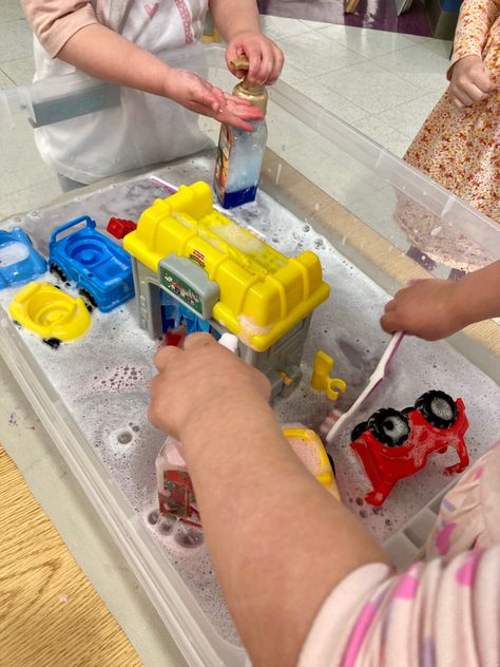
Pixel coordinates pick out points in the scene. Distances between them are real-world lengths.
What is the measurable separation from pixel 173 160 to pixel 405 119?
2.98 ft

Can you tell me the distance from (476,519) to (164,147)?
27.2 inches

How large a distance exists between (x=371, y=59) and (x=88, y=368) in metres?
1.58

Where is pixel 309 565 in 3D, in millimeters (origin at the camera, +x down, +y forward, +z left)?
(105, 248, -27)

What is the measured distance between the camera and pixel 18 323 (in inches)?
24.7

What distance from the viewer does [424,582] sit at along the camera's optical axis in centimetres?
22

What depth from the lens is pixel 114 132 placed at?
762 millimetres

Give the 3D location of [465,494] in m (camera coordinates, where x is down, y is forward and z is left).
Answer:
(0.10, 0.35, -0.14)

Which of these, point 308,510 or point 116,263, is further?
point 116,263

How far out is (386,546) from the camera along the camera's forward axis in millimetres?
471

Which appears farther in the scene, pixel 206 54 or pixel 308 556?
pixel 206 54

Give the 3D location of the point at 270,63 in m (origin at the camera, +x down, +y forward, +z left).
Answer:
(-0.33, 0.66, -0.02)

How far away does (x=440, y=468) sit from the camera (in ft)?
1.92

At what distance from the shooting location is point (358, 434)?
1.85 ft

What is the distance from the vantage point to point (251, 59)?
0.65 metres

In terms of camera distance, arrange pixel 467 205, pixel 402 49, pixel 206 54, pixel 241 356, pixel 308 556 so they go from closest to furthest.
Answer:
1. pixel 308 556
2. pixel 241 356
3. pixel 467 205
4. pixel 206 54
5. pixel 402 49

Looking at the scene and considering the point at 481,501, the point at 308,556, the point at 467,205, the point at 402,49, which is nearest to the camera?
the point at 308,556

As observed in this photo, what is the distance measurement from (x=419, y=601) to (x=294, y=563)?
0.19 ft

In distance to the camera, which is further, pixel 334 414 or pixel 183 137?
pixel 183 137

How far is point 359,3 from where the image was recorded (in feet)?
6.66

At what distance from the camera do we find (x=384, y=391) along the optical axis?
2.11ft

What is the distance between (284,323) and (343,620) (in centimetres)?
31

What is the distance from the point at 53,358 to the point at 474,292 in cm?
44
